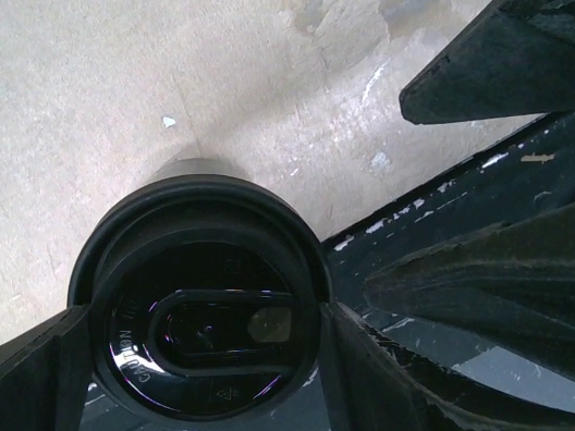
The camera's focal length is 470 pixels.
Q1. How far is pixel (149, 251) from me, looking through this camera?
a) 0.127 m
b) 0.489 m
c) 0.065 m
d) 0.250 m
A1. a

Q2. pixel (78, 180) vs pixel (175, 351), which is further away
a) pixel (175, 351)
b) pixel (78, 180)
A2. b

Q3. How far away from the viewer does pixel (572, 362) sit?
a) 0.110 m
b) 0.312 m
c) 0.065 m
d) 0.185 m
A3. a

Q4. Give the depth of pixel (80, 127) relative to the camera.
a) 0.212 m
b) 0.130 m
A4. a

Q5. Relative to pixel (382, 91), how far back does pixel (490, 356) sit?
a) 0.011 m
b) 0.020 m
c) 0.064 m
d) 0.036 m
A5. c

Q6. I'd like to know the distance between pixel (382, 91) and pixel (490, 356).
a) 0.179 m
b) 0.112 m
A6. a

